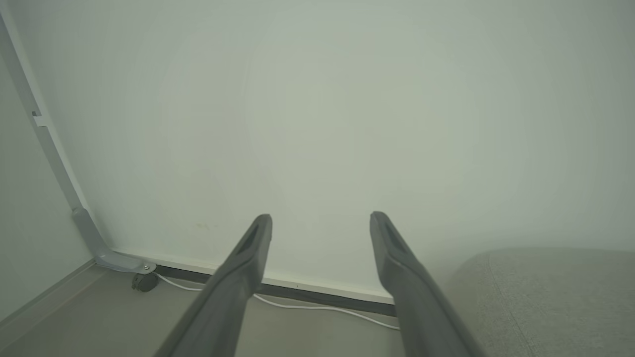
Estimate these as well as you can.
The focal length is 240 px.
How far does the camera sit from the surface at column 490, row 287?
0.303m
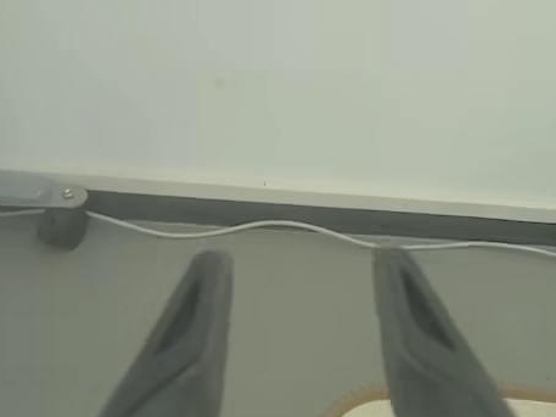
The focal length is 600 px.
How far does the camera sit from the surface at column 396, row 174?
0.785m
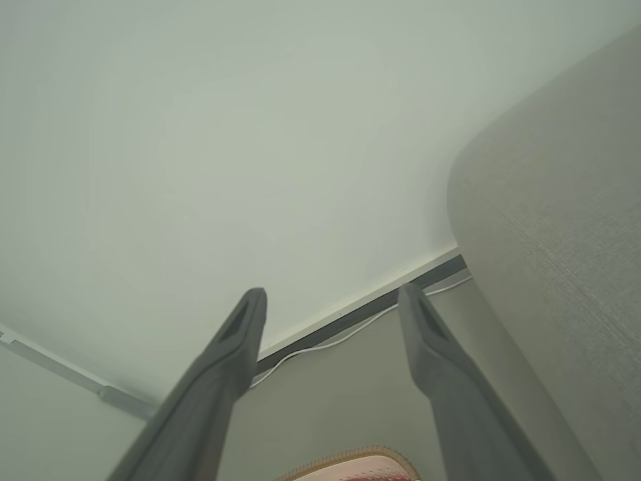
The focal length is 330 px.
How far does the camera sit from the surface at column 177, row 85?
0.512m
